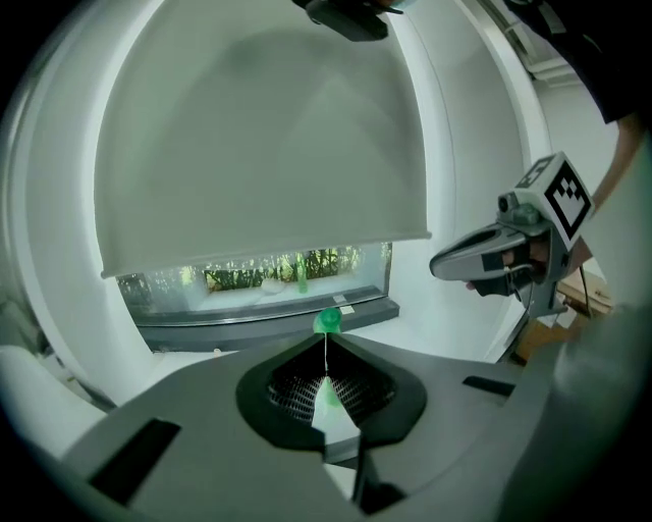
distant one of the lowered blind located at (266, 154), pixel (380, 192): pixel (380, 192)
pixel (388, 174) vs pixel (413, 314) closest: pixel (388, 174)
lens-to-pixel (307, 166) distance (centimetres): 23.4
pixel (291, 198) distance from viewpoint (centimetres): 24.6
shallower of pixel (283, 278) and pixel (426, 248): pixel (426, 248)
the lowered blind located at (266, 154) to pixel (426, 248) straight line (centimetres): 44.2
